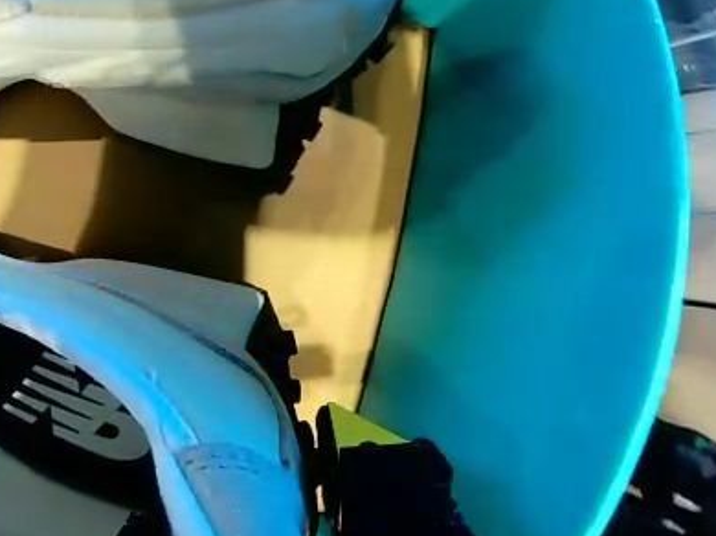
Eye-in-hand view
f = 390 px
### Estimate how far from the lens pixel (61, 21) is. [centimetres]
5.4 centimetres

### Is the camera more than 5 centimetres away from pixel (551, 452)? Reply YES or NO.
YES

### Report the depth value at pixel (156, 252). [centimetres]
14.6 centimetres

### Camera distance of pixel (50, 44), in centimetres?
5.9 centimetres

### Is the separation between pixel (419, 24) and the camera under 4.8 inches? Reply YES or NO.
NO

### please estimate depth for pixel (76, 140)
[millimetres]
127 millimetres

